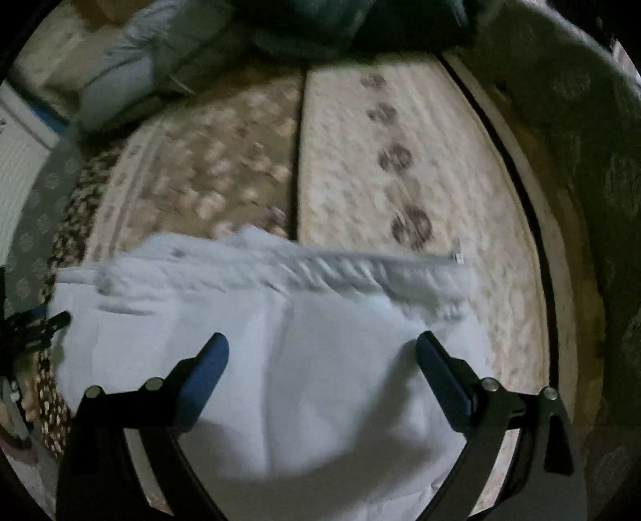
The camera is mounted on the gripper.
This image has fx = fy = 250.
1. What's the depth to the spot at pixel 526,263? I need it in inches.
8.2in
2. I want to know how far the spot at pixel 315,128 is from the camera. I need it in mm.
346mm
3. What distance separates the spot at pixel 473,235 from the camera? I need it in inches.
9.4in
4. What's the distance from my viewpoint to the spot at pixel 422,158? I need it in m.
0.285m
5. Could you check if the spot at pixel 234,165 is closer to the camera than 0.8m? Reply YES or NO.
YES
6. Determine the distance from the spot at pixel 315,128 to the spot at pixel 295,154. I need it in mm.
62mm
